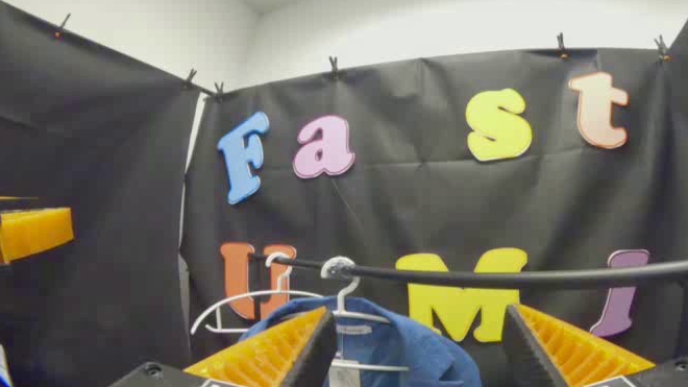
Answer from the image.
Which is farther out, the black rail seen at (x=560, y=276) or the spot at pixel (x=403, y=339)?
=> The spot at pixel (x=403, y=339).
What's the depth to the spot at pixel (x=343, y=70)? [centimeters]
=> Around 114.0 cm.
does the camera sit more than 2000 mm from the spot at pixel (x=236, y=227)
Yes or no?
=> No.
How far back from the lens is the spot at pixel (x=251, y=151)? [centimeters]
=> Around 113.0 cm.
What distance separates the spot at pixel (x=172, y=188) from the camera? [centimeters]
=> Around 105.2 cm.
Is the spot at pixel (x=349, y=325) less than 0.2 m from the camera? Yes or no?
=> No.
